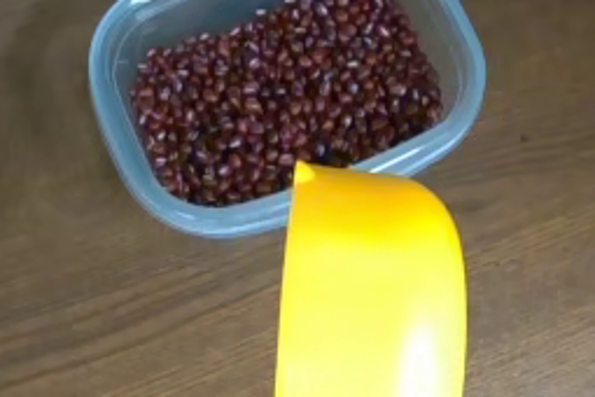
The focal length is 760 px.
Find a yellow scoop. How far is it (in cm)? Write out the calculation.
Location: (372, 351)
Opposite edges: (280, 334), (466, 350)
Size in the image = √((466 - 280)² + (350 - 334)²) = 187 px
True size ≈ 2.5 cm
Distance = focal length × true size / size in the image = 760 × 2.5 / 187 = 10.2 cm
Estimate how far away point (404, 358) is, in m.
0.100
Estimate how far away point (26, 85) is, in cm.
38.8
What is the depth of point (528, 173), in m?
0.391
